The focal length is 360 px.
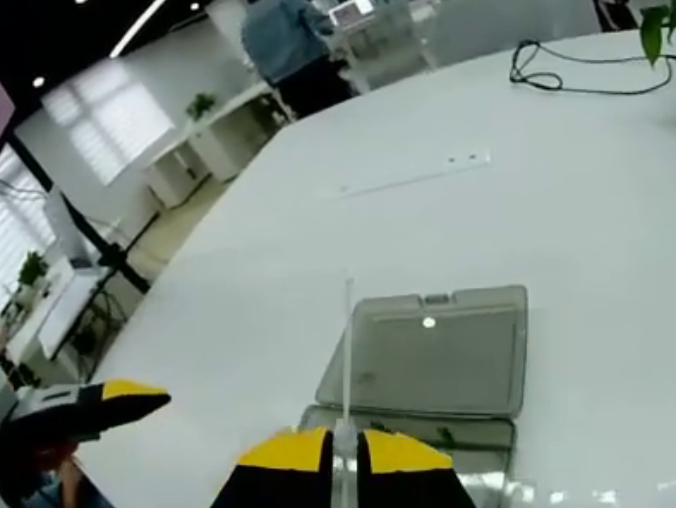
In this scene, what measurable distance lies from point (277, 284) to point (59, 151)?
506.3 centimetres

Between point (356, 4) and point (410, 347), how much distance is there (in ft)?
9.14

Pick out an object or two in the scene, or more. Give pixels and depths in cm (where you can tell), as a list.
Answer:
- box [434,356]: 27.3 cm
- divider [347,362]

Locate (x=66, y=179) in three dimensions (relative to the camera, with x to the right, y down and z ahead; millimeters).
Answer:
(-3599, -1029, 3760)

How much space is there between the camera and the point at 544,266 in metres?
0.30

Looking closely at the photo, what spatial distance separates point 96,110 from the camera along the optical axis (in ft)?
13.46

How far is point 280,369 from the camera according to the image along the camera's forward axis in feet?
1.25

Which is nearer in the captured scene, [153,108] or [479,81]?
[479,81]

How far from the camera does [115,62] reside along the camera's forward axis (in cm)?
427.9

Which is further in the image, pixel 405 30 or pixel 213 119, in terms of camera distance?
pixel 213 119

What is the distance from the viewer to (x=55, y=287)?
6.246 feet

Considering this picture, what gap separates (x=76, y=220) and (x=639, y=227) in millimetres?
1123

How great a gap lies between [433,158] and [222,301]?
40.6 centimetres

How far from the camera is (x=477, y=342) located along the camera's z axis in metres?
0.26

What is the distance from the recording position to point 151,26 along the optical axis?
14.953ft

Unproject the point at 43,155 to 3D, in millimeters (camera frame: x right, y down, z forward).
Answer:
(-3885, -1352, 3507)

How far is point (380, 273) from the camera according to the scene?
41.7cm

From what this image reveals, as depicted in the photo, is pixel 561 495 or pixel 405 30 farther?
pixel 405 30
